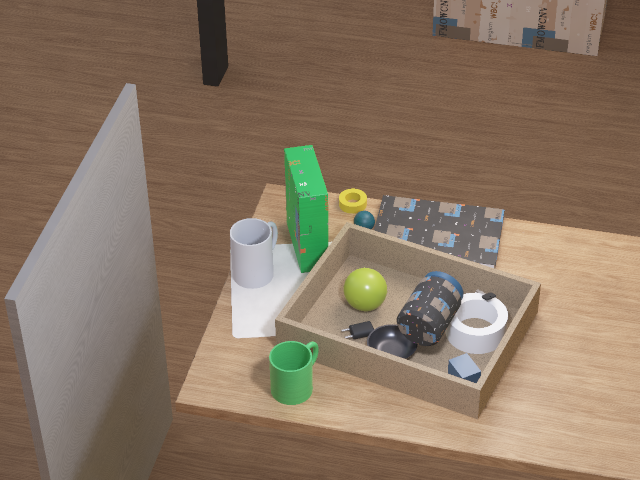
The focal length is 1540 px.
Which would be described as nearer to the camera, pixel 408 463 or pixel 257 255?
pixel 257 255

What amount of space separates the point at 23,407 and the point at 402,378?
1425 mm

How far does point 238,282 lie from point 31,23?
2.437m

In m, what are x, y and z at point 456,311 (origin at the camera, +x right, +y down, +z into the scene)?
(0.247, 0.129, 2.784)

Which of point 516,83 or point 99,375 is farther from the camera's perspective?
point 516,83

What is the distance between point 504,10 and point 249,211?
114.7 centimetres

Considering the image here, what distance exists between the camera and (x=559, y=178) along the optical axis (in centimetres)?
447.8

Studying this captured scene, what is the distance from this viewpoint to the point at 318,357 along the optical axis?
9.176 ft

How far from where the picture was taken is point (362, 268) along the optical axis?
2880 mm

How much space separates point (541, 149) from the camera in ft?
15.028

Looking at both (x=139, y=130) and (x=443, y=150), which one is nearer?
(x=139, y=130)

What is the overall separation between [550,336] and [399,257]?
1.081 ft

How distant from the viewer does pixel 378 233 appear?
296.1 centimetres

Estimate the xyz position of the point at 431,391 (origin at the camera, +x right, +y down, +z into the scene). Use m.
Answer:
(0.197, 0.267, 2.711)

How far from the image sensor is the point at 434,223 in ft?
10.051

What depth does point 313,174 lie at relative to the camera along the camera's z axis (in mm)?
2912

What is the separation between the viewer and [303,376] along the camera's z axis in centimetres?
269.4
